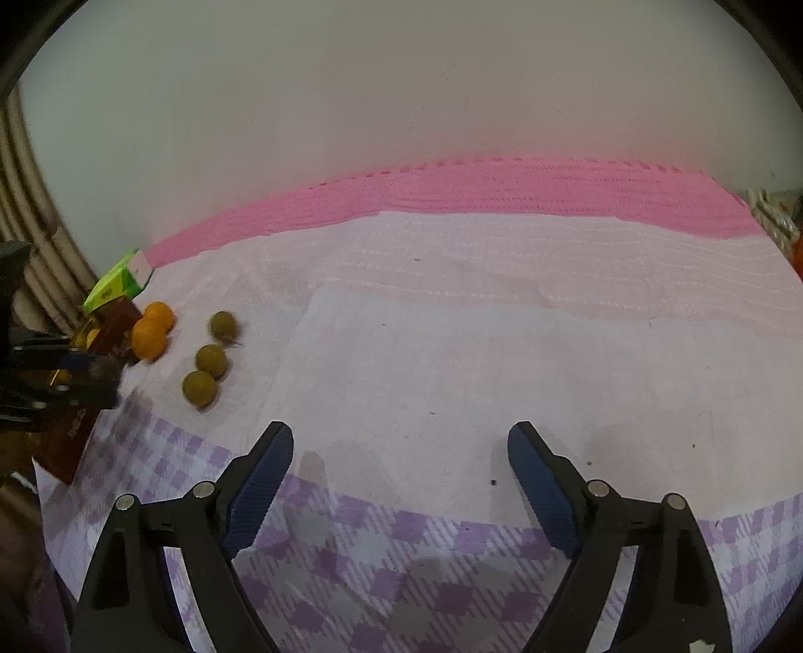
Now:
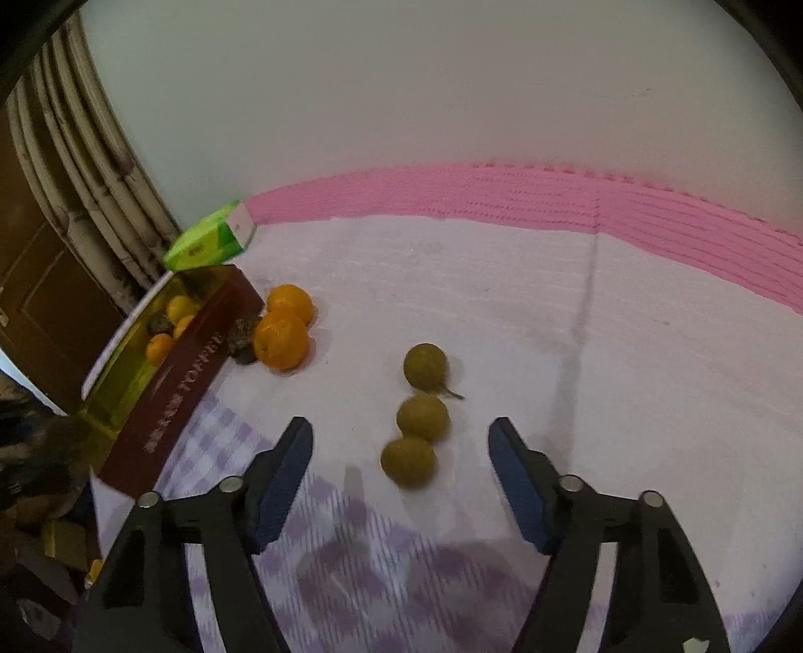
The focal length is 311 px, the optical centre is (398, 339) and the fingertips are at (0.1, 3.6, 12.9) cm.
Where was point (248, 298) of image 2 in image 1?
[134, 317]
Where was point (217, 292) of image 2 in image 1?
[112, 316]
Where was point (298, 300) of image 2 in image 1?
[161, 311]
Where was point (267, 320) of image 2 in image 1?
[138, 326]
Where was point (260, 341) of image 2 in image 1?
[135, 342]
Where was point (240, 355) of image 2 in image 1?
[128, 359]
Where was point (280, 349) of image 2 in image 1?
[146, 345]
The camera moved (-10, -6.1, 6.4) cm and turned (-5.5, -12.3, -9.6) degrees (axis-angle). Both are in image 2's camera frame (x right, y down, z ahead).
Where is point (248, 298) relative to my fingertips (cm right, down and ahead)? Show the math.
Match in image 1: (134, 317)
Lens distortion: too large to triangulate
Depth ≈ 26.2 cm
Right of the camera ≈ -13.9 cm
Down from the camera ≈ -3.9 cm
From the fingertips = (right, down, depth) − fingertips = (-13.9, -3.9, 26.2) − (0.1, 3.6, 12.9) = (-14.0, -7.5, 13.3) cm
Between the fingers? no
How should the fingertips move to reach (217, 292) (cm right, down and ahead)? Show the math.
Match in image 1: (112, 316)
Lens distortion: too large to triangulate
Depth ≈ 23.1 cm
Right of the camera ≈ -15.5 cm
Down from the camera ≈ -4.1 cm
From the fingertips = (right, down, depth) − fingertips = (-15.5, -4.1, 23.1) − (0.1, 3.6, 12.9) = (-15.6, -7.7, 10.2) cm
Between the fingers? no
